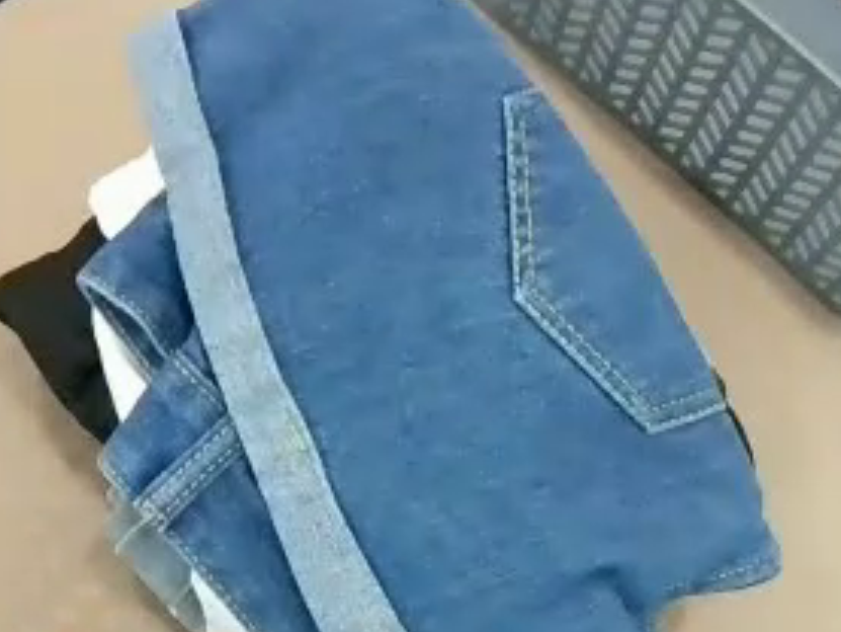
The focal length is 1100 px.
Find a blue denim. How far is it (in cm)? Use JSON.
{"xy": [429, 432], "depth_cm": 34.3}
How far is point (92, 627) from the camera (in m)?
0.438
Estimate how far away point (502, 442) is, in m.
0.346
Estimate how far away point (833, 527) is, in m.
0.465
